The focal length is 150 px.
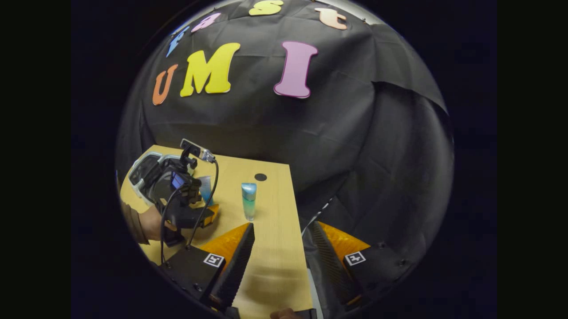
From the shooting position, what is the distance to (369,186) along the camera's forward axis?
0.67 m

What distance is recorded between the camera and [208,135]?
2.281 feet

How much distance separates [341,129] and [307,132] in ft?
0.63

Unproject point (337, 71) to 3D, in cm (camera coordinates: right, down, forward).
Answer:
(27.5, -57.1, 51.8)

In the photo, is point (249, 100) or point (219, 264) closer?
point (219, 264)

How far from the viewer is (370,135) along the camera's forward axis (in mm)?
664

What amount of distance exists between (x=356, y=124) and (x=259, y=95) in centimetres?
53.0

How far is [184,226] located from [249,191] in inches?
7.24

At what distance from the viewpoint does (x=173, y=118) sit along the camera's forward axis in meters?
0.62

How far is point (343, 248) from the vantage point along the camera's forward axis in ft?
0.29

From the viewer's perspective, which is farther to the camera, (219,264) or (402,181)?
(402,181)

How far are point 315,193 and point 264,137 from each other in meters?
0.52

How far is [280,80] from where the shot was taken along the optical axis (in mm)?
545

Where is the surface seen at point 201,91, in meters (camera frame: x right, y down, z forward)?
(-0.415, -0.478, 0.557)

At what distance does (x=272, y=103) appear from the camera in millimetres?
614

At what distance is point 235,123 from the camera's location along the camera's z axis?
2.192 ft

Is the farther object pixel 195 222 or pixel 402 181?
pixel 402 181
